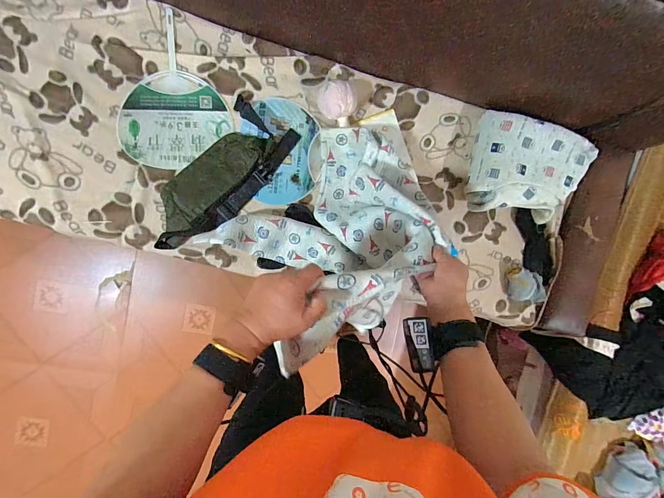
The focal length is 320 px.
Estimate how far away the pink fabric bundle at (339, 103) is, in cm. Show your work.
Edges: (340, 80), (340, 126)
Actual size ≈ 10.0 cm
Size in pixels = 126 − 80 = 46 px
Depth = focal length × actual size / size in pixels = 320 × 10.0 / 46 = 69.6 cm
